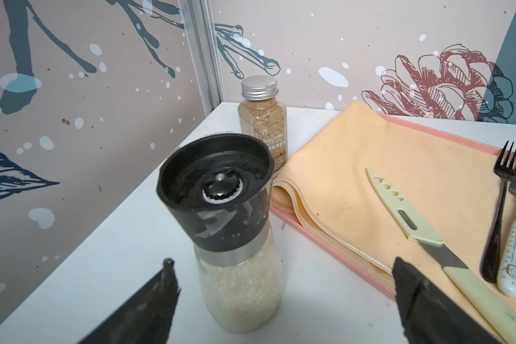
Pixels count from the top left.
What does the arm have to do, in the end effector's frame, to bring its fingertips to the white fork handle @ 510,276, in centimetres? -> right 18.0 centimetres / down 8.2 centimetres / forward 5.5 centimetres
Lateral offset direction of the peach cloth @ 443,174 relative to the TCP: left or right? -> right
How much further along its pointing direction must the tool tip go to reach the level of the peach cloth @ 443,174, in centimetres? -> approx. 18.0 centimetres
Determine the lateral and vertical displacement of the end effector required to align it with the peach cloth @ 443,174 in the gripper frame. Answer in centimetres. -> right 20.1 centimetres / down 7.5 centimetres
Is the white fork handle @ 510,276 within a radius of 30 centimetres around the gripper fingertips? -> yep
